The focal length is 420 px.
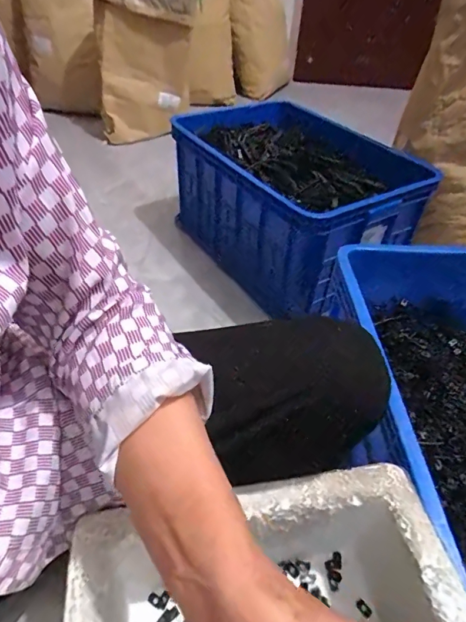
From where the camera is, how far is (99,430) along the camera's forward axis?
0.894 feet

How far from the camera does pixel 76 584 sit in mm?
293

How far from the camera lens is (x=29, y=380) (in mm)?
335

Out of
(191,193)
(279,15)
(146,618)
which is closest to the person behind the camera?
(146,618)

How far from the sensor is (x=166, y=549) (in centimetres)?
22.6

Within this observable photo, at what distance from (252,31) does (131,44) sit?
28.43 inches

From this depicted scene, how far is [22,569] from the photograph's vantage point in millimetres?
288

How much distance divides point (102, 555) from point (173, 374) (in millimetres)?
158

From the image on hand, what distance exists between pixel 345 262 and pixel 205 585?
569mm

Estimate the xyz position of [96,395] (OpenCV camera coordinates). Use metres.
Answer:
(-0.091, 0.056, 0.280)

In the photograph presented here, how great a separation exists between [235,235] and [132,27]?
3.004ft

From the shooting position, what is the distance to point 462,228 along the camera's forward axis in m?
1.110

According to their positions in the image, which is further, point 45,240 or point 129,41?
point 129,41

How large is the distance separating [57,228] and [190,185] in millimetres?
906

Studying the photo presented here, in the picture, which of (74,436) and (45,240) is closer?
(45,240)

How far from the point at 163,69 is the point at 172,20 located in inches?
6.11

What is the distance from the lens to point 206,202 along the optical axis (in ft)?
3.484

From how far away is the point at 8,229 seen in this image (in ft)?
0.746

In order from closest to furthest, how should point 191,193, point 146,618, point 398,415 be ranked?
1. point 146,618
2. point 398,415
3. point 191,193

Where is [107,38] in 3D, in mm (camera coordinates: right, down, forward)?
(-417, -909, 1406)

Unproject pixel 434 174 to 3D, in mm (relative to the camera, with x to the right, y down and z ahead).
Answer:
(453, -306, 947)

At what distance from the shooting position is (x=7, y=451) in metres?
0.312
